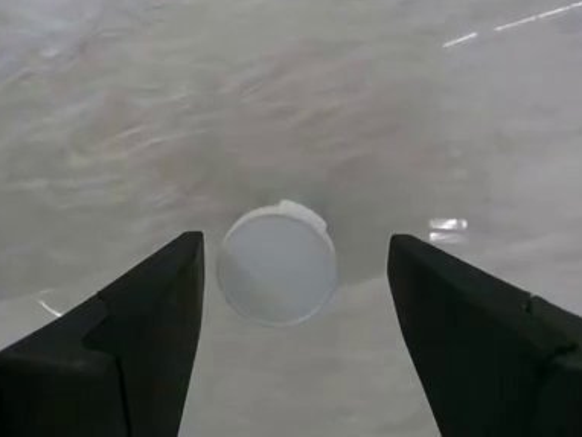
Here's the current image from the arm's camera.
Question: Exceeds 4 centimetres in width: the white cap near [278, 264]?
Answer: no

